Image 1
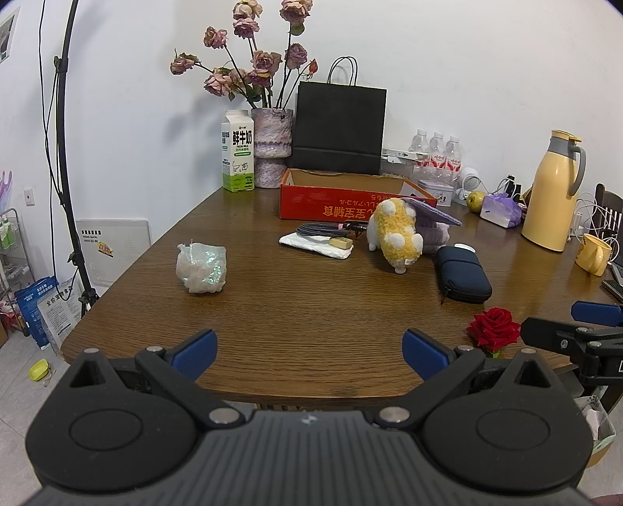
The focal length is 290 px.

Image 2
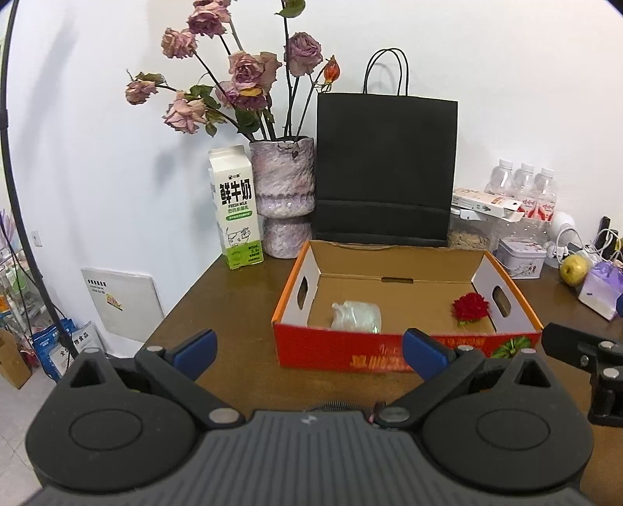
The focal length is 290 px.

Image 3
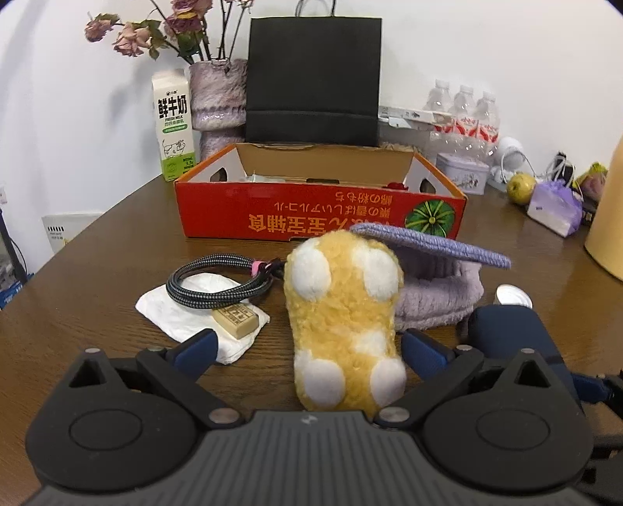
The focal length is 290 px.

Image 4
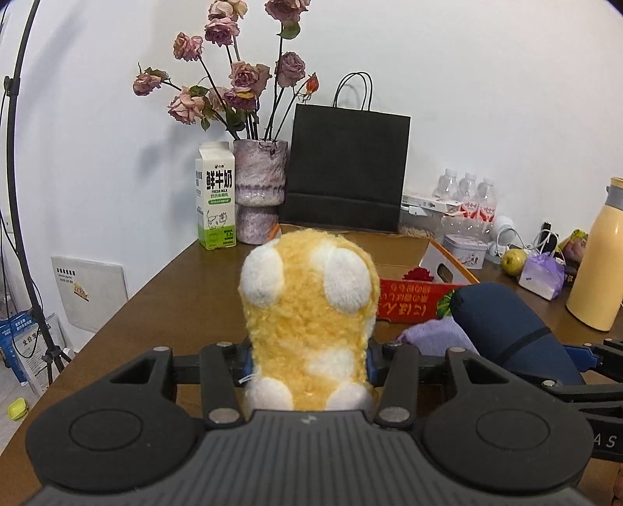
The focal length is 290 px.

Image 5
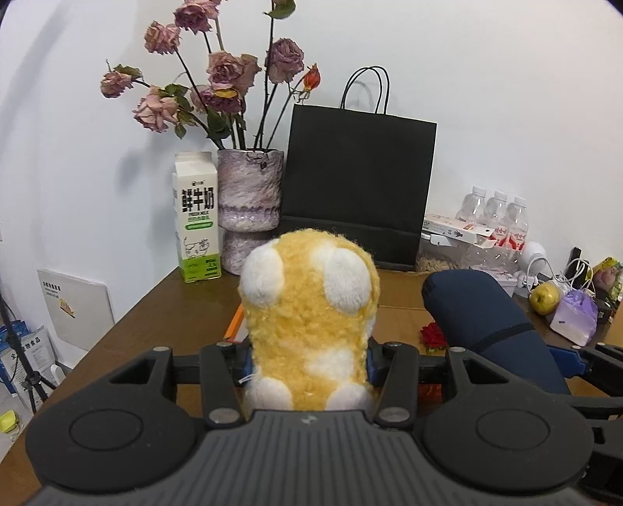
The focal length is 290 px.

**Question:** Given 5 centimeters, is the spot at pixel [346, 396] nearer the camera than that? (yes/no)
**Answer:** No.

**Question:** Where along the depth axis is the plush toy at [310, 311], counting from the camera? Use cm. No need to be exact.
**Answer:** ~10 centimeters.

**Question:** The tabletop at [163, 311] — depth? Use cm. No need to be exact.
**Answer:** ~42 centimeters.

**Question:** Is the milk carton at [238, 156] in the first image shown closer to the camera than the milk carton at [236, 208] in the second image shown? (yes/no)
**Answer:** No.

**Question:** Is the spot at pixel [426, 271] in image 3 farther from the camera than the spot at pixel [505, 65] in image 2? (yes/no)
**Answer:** No.

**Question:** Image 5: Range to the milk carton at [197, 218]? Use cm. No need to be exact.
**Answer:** ~48 centimeters.

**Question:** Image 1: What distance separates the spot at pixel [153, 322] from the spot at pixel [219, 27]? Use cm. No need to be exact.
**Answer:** ~97 centimeters.

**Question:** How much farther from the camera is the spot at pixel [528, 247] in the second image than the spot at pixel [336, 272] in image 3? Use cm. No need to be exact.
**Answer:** 36 centimeters.

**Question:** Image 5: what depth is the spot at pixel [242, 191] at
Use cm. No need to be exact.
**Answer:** ~49 centimeters.

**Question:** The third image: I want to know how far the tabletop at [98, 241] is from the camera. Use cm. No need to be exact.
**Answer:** ~33 centimeters.

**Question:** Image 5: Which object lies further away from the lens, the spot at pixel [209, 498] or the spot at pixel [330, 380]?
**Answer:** The spot at pixel [330, 380].

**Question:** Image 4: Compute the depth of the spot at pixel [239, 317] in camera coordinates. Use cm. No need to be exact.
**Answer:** ~40 centimeters.

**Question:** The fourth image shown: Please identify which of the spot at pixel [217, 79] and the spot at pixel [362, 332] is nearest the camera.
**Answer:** The spot at pixel [362, 332].

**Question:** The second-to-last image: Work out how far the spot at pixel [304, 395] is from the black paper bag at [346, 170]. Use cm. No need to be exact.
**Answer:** ~58 centimeters.

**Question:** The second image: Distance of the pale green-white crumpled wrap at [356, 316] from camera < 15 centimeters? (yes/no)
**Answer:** No.

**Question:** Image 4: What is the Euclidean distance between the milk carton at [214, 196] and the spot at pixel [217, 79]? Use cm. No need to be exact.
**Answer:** ~35 centimeters.

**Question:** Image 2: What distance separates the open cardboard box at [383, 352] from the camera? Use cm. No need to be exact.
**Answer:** ~30 centimeters.

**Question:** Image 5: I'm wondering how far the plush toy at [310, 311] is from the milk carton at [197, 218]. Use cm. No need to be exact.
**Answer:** ~44 centimeters.

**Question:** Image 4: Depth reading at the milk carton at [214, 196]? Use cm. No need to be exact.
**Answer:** ~59 centimeters.

